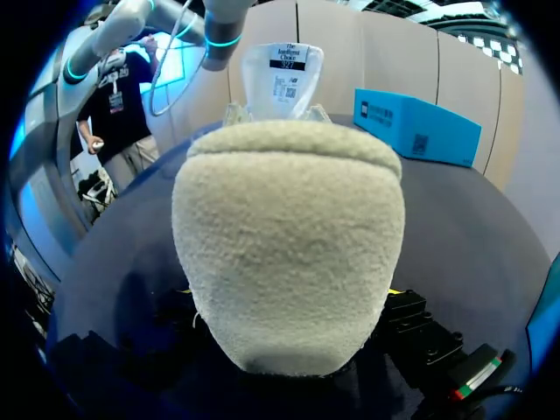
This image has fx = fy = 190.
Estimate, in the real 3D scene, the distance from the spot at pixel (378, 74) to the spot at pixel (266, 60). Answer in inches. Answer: 73.1 in
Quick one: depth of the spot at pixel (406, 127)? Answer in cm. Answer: 31.2 cm
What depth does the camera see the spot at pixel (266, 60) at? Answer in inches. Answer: 4.7 in
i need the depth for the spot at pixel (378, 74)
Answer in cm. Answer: 124.1 cm
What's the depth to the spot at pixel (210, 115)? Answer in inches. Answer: 64.1 in
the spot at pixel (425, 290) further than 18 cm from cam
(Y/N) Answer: N
